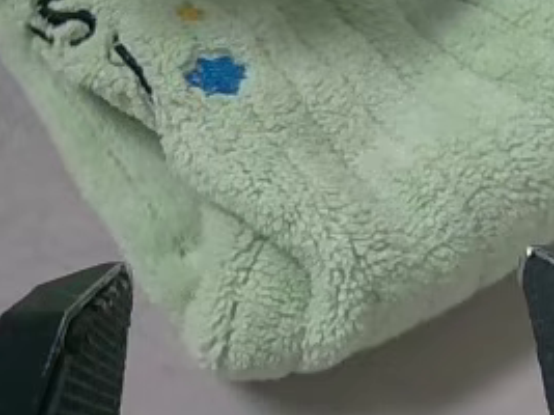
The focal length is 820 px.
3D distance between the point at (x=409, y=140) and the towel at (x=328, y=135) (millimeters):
14
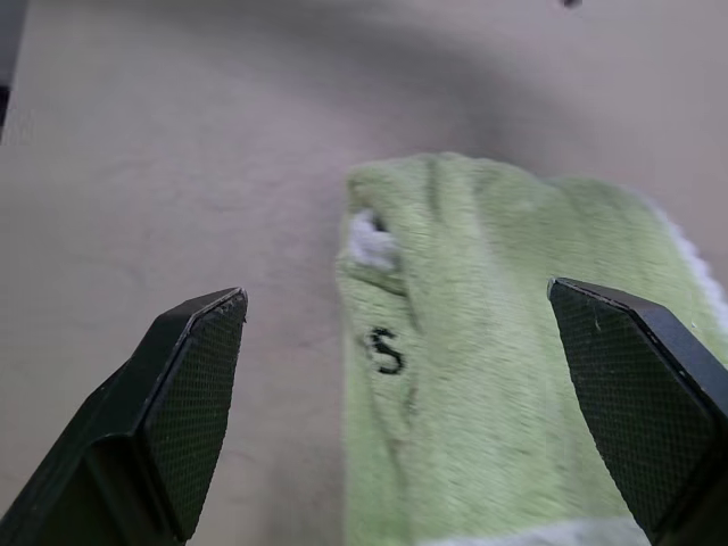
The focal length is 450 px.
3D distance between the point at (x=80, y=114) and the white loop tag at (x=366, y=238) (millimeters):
123
